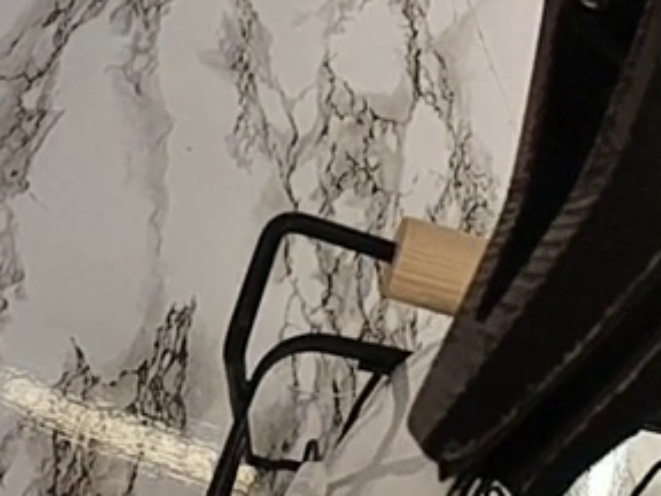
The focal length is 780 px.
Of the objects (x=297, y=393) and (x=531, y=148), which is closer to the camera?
(x=531, y=148)

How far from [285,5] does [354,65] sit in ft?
0.174

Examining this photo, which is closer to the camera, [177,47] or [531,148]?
[531,148]

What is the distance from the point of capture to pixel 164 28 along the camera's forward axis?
1.309 feet

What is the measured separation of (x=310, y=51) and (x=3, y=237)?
187 mm

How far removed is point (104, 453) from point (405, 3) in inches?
11.44

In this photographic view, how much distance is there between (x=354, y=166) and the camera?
387 millimetres

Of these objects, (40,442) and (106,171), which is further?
(106,171)

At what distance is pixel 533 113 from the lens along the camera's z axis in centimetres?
9.7

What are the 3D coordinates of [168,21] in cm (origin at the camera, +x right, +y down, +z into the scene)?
(-8.8, -12.2, 40.1)

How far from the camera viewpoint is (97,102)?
1.239ft

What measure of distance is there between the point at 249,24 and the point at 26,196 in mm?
151

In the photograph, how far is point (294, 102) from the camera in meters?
0.395

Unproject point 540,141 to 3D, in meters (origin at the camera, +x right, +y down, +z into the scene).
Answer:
(0.026, -0.013, 0.095)

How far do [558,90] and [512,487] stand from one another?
0.165 ft

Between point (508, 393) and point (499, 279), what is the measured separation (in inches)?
0.70

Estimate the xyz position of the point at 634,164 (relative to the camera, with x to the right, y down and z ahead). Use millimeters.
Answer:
(27, -7, 65)

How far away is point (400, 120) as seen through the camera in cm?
40.0

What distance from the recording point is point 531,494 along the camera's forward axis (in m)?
0.078

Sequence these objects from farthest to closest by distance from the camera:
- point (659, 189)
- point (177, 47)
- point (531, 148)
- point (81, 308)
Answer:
point (177, 47) → point (81, 308) → point (531, 148) → point (659, 189)

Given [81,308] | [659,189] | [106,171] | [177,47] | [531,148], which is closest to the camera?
[659,189]

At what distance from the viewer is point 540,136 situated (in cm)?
9.5

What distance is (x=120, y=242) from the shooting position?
35.5 cm
